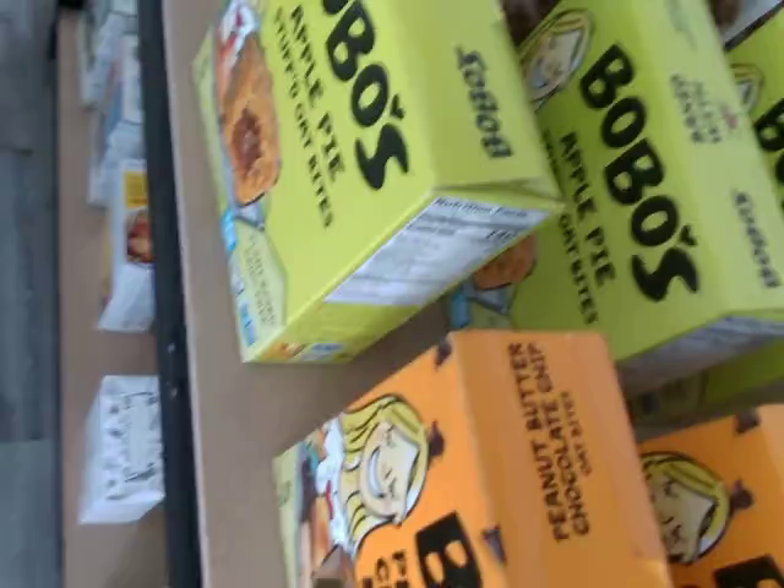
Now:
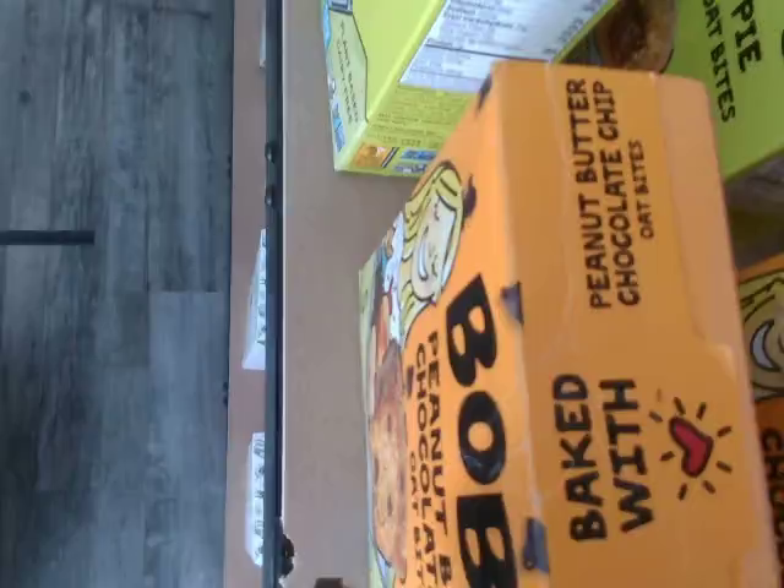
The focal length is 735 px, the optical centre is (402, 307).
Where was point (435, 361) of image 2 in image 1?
[404, 581]
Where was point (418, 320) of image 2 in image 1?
[374, 534]
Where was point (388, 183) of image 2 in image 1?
[294, 370]
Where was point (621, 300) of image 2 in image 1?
[576, 530]
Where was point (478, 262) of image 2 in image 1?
[452, 501]
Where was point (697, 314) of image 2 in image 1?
[630, 534]
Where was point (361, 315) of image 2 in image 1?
[283, 506]
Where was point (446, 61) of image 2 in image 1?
[367, 286]
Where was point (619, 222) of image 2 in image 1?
[564, 462]
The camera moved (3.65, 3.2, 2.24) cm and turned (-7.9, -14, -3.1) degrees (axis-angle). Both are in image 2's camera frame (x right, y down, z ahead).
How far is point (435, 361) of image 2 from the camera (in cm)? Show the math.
Same point in image 1: (404, 581)
Lens distortion: small
With the camera's turn undone = (404, 581) rotated by (7.9, 14, 3.1) degrees = (572, 481)
Shift in x = 572 − 435 = 137 px
Pixels from centre = 572 − 402 = 170 px
Depth = (focal length × move right − pixels from centre × move ahead) / shift = (735 × 3.65 − 170 × 2.24) / 137 = (2682.75 − 380.8) / 137 = 2301.95 / 137 = 16.8 cm
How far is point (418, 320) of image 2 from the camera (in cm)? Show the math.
Same point in image 1: (374, 534)
Lens distortion: small
With the camera's turn undone = (374, 534) rotated by (7.9, 14, 3.1) degrees = (544, 433)
Shift in x = 544 − 418 = 126 px
Pixels from centre = 544 − 402 = 142 px
Depth = (focal length × move right − pixels from centre × move ahead) / shift = (735 × 3.65 − 142 × 2.24) / 126 = (2682.75 − 318.08) / 126 = 2364.67 / 126 = 18.8 cm
